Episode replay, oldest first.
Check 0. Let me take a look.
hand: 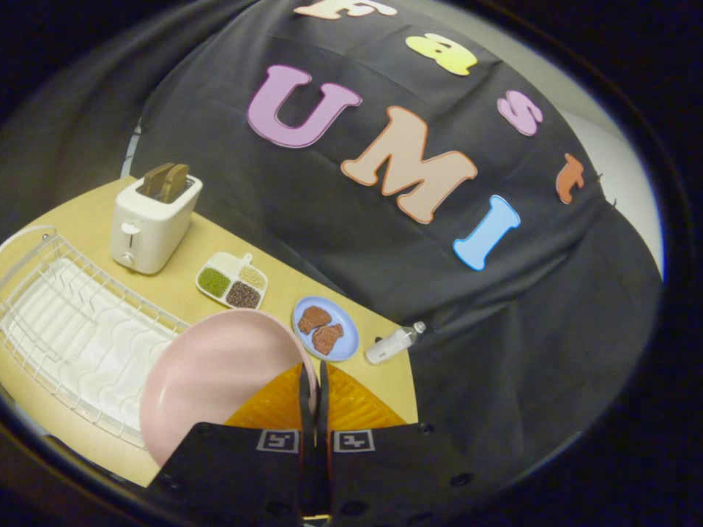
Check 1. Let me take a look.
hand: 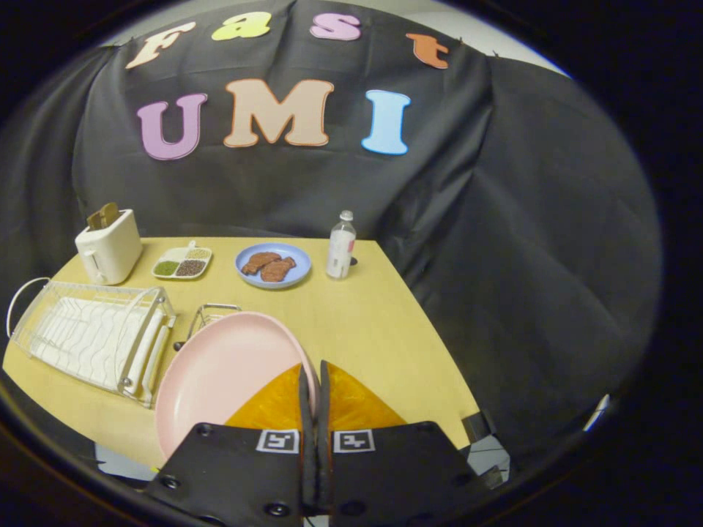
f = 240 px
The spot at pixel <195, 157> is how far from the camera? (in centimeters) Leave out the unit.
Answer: 65.2
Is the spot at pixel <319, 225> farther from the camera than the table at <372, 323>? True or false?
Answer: true
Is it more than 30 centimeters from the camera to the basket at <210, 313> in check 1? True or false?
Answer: true
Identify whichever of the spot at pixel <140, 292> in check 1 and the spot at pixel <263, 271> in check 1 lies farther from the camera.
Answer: spot at pixel <263, 271> in check 1
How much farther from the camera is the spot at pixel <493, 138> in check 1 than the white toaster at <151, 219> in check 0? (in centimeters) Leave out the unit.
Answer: 42.0
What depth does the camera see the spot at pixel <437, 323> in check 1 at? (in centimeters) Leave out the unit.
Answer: 109.6
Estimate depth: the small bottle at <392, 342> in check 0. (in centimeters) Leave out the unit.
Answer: 59.2
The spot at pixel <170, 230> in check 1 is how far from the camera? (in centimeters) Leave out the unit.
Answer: 79.1
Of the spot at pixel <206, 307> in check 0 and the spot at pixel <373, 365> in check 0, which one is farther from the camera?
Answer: spot at pixel <373, 365> in check 0
